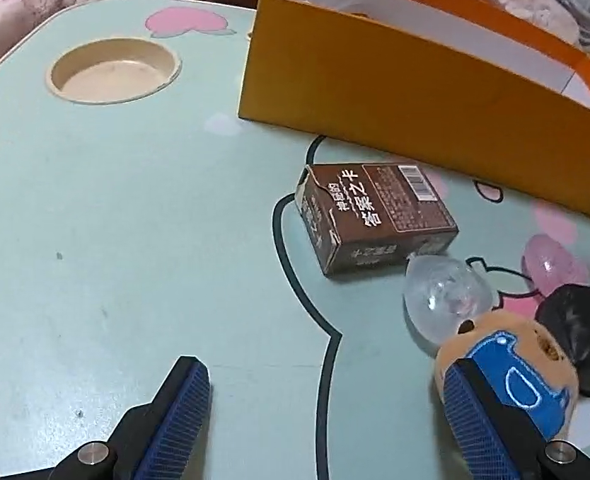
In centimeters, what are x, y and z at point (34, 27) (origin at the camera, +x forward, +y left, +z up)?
(32.3, 25.0, 20.2)

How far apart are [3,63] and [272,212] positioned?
0.667ft

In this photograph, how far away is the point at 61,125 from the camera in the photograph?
0.606 feet

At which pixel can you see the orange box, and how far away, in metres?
[440,113], 0.195 metres

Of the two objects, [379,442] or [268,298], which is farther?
[268,298]

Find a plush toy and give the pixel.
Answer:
[511,368]

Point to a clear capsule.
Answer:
(440, 297)

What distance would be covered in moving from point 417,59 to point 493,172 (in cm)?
8.3

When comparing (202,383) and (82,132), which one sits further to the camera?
(82,132)

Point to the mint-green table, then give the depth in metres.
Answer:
(44, 276), 0.136 metres

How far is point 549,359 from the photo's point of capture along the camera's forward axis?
11.9 cm

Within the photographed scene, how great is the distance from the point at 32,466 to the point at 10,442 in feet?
0.03

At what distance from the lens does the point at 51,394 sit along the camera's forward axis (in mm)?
112

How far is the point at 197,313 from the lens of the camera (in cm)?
14.1

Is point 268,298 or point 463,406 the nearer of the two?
point 463,406

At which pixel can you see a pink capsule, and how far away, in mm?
[550, 265], 177 mm

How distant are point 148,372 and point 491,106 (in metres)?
0.18

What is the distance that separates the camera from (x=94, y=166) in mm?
173

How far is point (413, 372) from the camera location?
143 millimetres

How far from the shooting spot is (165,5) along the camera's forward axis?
0.29 m

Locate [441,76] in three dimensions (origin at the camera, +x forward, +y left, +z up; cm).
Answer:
(17.8, -6.5, 7.4)

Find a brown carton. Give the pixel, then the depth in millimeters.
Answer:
[376, 219], 157 millimeters

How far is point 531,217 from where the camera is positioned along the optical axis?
0.711 ft
